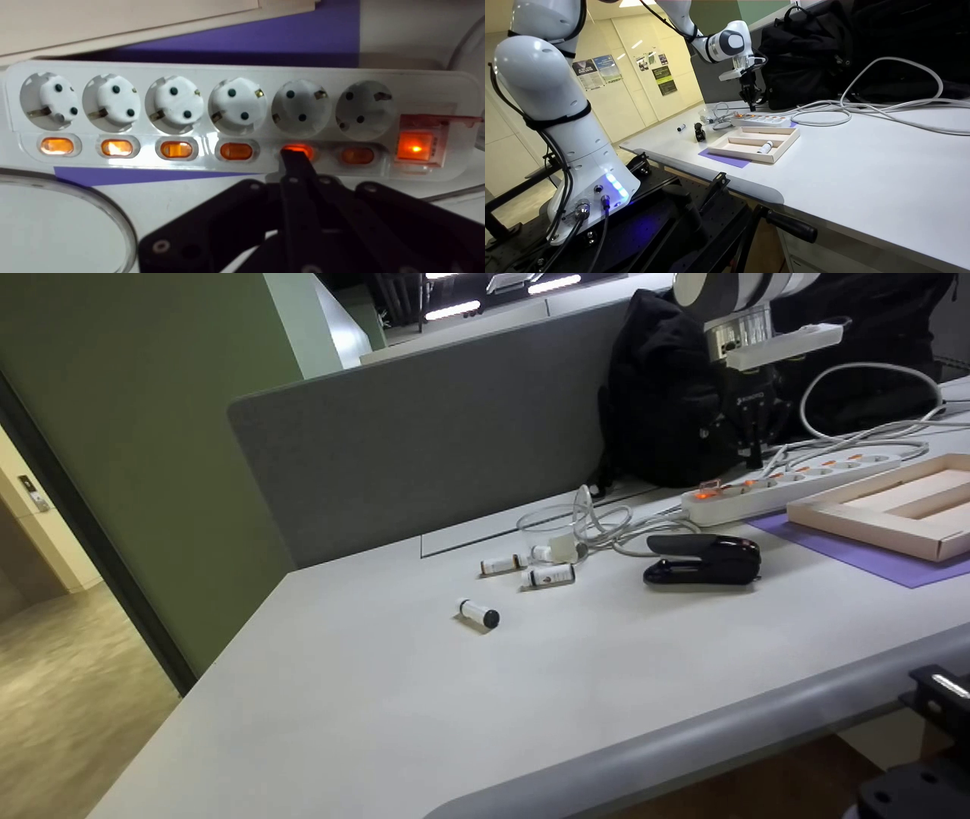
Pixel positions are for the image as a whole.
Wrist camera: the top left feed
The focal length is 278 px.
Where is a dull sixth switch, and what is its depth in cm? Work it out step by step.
Location: (357, 155)
Edges: (340, 155), (374, 155)
Size in pixels = 374 - 340 = 34 px
Real size: about 2.3 cm
Distance from the camera = focal length * real size / size in pixels = 278 * 2.3 / 34 = 18.8 cm
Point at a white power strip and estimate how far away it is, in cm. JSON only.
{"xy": [206, 137], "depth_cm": 19.1}
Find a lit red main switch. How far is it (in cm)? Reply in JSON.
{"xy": [415, 145], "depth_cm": 19.2}
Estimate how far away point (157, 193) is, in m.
0.243
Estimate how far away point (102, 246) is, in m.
0.253
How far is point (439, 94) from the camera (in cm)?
17.9
